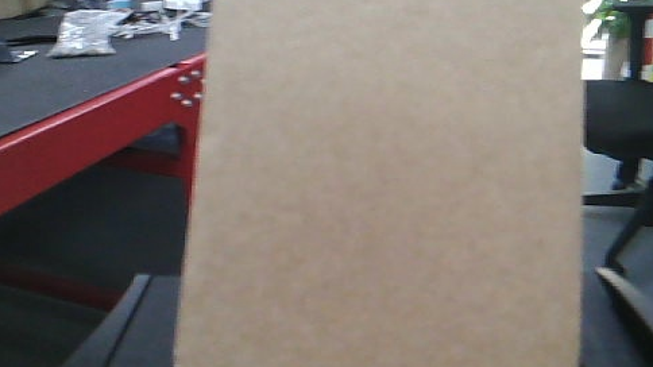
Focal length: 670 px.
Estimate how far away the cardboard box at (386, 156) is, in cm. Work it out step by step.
Physical size ~ 4.7 cm
Edges: (199, 153), (580, 160)
Size in the image = sqrt((580 - 199)**2 + (160 - 153)**2) = 381 px
Distance from the camera = focal length * physical size / size in the image = 670 * 4.7 / 381 = 8.3 cm
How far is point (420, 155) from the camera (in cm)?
8.1
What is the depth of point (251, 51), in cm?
8.3
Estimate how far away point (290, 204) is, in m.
0.081
